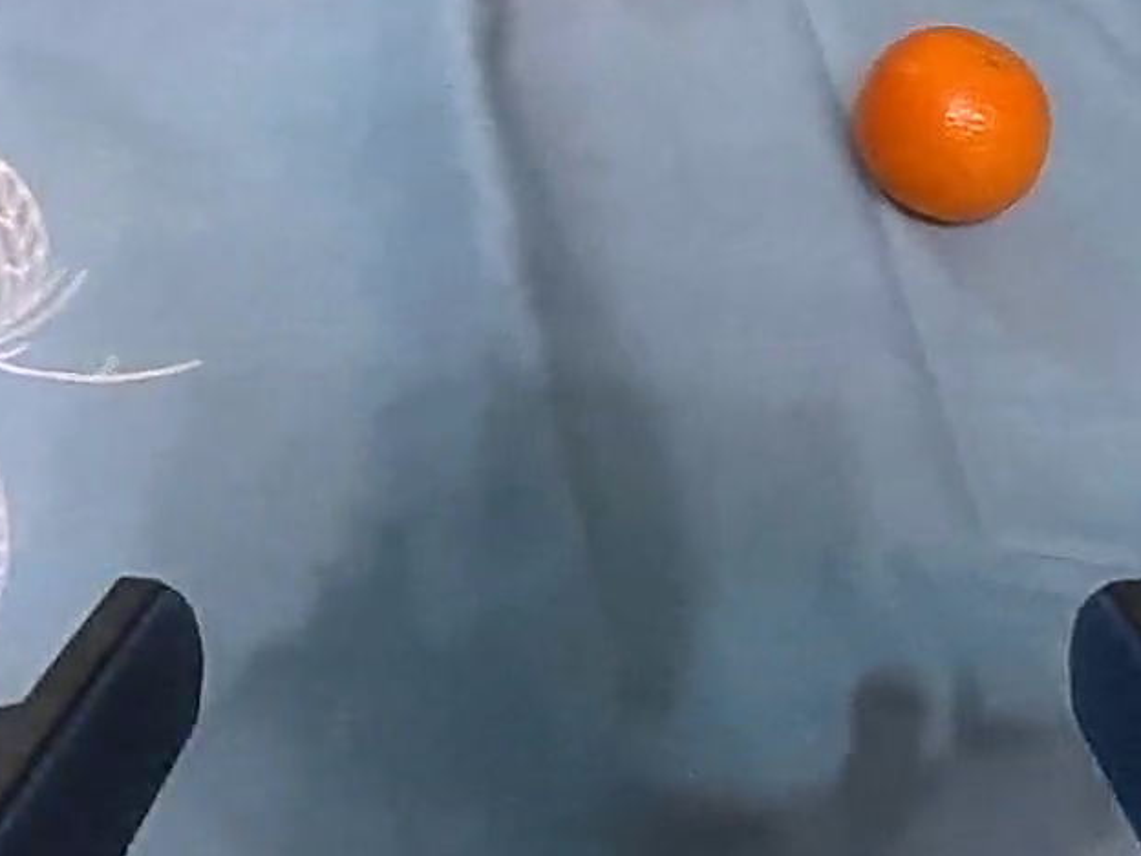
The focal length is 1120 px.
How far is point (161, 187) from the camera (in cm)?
23.5
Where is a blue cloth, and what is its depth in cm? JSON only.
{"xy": [81, 130], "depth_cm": 24.0}
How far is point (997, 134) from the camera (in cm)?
23.9
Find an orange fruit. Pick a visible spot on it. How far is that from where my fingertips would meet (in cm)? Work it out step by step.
Where the fingertips would meet: at (647, 573), depth ≈ 13.1 cm
Orange fruit: at (955, 112), depth ≈ 24.0 cm
Ahead = object depth − fingertip depth = 24.0 − 13.1 = 10.9 cm
Right of the fingertips ≈ 6.8 cm
Down from the fingertips ≈ -7.2 cm
Total distance = √(ahead² + right² + down²) = √(10.9² + 6.8² + (-7.2)²) = 14.7 cm
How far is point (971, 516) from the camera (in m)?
0.22
